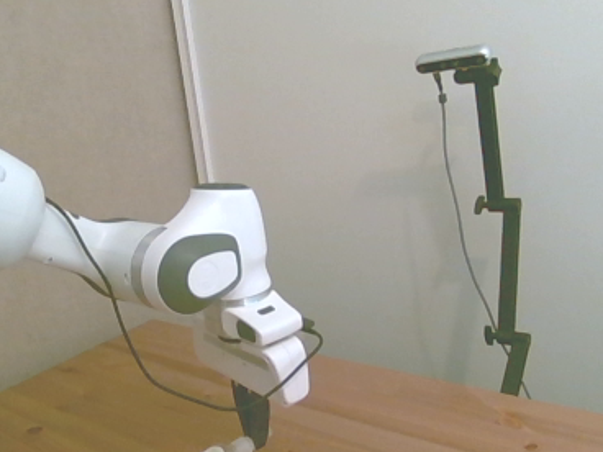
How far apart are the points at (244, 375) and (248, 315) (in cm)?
9.5
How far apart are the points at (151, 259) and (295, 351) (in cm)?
19.9
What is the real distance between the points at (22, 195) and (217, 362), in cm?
39.8
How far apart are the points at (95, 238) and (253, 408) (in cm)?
29.1
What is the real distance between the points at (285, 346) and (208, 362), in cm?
16.5
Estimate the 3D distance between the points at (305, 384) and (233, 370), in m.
0.110
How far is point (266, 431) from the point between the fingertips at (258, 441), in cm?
2.2
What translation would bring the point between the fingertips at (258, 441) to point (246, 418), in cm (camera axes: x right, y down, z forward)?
-1.5, -3.4, -1.4
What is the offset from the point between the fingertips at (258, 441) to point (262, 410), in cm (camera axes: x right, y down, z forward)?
0.6, -4.8, -2.9
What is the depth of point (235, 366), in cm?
81.6
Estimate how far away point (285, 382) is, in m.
0.736
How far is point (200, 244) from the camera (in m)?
0.686
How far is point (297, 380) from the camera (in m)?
0.745
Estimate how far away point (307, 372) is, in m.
0.754
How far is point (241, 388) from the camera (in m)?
0.833
